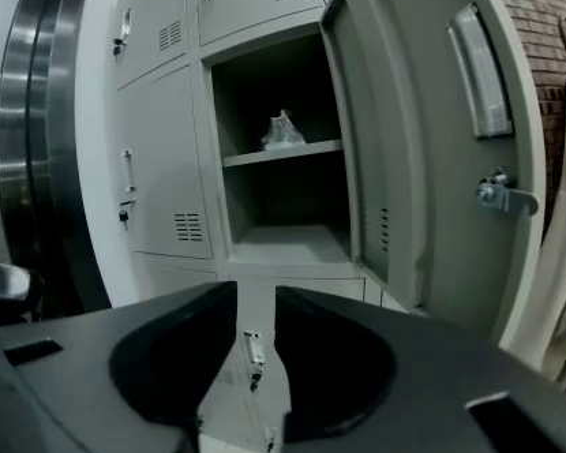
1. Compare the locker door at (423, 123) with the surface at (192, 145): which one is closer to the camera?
The locker door at (423, 123)
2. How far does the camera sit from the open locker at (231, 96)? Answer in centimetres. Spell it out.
Forty-five centimetres
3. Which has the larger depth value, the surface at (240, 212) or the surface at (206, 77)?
The surface at (240, 212)
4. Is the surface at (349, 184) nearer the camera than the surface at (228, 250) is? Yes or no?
Yes
